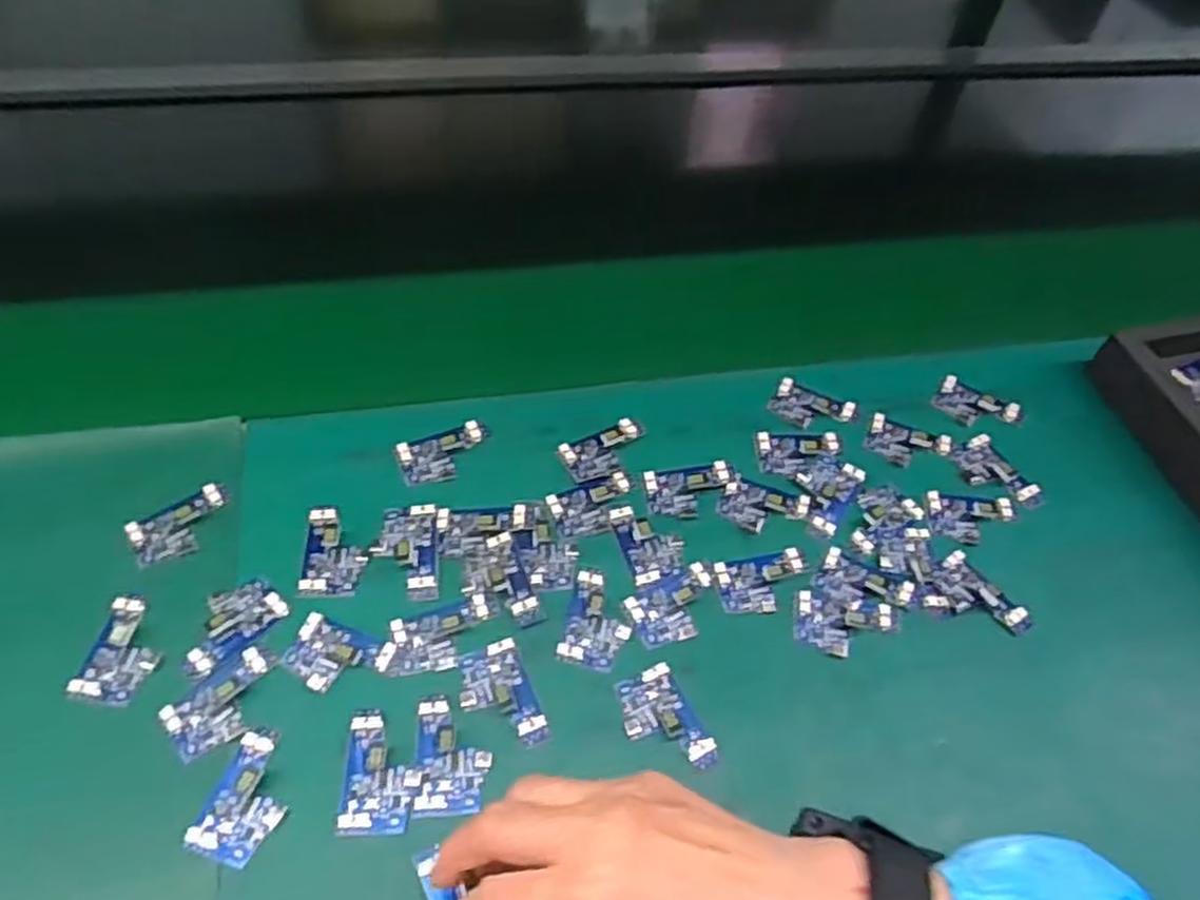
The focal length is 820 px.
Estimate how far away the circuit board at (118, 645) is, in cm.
42.4
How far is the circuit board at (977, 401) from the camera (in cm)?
57.3
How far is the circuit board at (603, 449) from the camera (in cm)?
52.2
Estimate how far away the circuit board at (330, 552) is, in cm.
46.8
